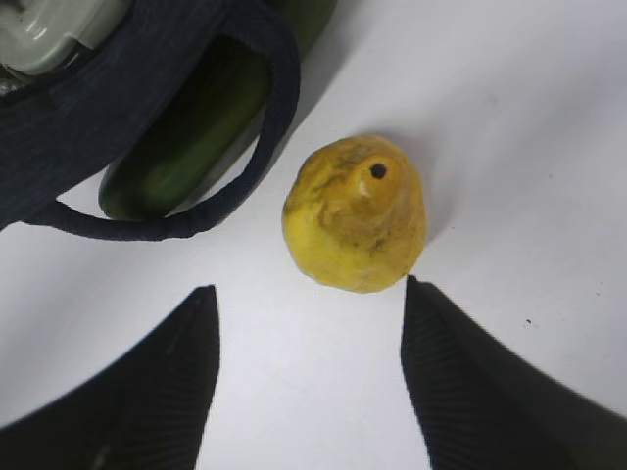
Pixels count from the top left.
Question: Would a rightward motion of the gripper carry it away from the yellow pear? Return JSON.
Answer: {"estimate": false}

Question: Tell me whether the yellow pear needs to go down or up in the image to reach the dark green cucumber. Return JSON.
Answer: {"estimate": "up"}

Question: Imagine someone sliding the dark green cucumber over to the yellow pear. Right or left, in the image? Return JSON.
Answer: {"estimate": "right"}

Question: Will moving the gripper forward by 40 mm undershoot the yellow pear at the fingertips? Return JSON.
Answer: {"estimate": true}

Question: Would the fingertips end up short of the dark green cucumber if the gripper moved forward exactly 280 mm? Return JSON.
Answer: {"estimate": false}

